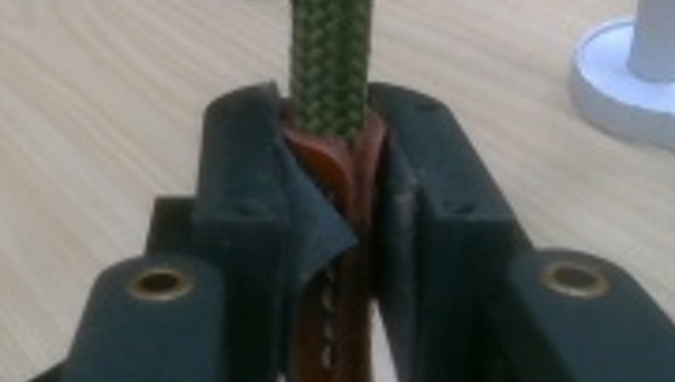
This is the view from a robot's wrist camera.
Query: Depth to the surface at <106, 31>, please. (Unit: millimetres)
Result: Approximately 377 mm.
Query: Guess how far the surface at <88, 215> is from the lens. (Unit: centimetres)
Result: Approximately 29.4 cm.
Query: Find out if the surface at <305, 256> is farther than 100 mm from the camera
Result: No.
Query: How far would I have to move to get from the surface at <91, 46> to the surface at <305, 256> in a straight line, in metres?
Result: Approximately 0.313 m.
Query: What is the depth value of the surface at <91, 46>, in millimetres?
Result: Approximately 369 mm.
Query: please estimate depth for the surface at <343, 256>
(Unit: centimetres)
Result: Approximately 9.0 cm.
